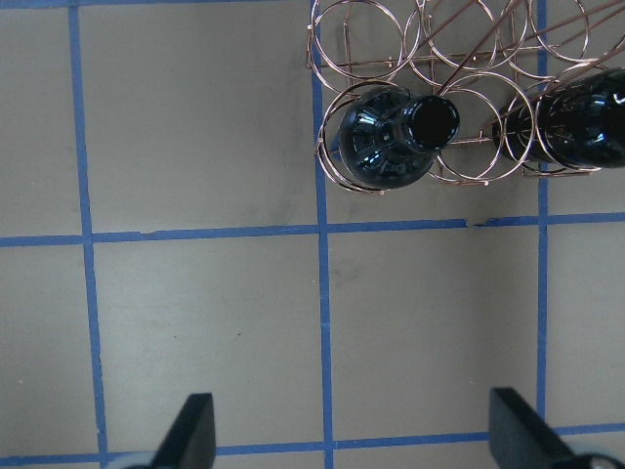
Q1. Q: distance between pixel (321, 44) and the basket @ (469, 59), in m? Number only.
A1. 0.153

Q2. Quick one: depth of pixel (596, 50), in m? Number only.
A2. 0.476

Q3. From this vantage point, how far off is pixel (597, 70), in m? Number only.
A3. 0.476

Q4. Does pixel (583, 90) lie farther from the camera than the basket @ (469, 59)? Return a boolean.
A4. False

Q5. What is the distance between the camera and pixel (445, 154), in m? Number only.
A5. 0.479

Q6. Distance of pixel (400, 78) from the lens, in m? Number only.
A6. 0.470

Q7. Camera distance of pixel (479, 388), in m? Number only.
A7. 0.500

